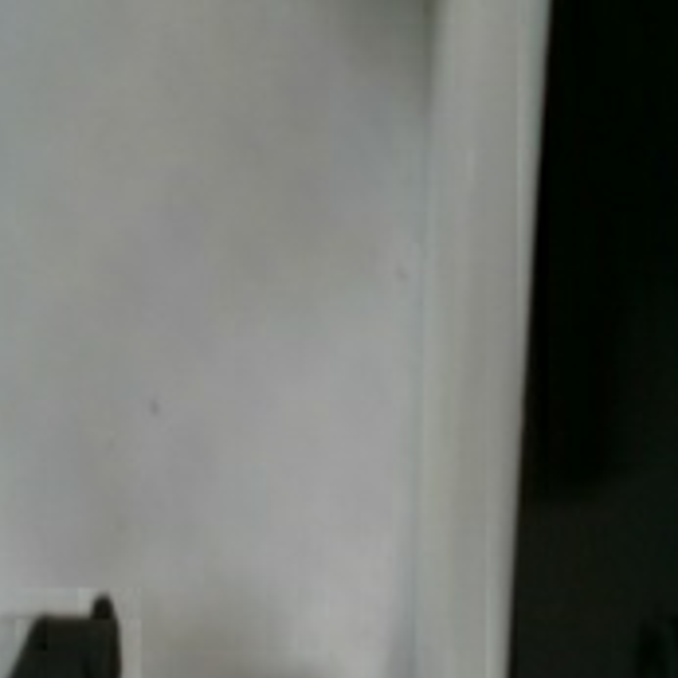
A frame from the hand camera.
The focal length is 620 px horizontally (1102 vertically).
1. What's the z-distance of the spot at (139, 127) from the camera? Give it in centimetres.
8.6
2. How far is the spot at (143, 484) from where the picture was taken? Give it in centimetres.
9.6
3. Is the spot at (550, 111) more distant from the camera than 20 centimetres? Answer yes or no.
no
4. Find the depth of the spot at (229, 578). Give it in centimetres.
10.0
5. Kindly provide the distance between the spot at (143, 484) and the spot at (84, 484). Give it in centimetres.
0.9
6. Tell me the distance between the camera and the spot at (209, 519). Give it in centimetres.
9.8
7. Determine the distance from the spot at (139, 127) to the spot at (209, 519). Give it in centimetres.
3.6
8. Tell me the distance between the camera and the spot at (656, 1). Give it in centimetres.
8.8
